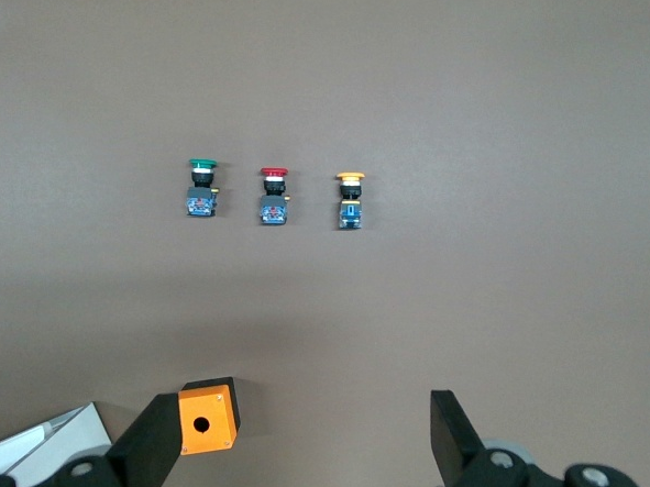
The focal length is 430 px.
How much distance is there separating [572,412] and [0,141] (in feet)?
3.066

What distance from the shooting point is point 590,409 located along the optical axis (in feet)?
2.080

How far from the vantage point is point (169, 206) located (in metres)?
0.620

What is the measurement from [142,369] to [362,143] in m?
0.466

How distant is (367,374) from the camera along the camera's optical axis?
0.634 m

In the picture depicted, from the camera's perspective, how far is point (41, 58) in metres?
0.606

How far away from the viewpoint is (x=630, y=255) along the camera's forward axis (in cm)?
61.7

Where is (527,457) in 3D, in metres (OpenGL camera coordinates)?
(0.310, -0.329, -0.640)

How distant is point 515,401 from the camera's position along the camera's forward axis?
634 millimetres

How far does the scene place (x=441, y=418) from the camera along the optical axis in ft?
0.430

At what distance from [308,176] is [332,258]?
0.408 feet

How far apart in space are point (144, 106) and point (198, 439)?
471mm

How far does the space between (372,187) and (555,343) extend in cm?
36.2

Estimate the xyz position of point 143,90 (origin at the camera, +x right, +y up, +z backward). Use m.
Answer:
(-0.258, 0.218, -0.608)

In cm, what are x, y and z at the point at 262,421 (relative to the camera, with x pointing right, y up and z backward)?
(-9.4, -26.9, -64.0)

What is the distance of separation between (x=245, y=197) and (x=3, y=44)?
15.73 inches

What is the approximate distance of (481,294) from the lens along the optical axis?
0.624 meters

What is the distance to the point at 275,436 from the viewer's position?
2.106 feet
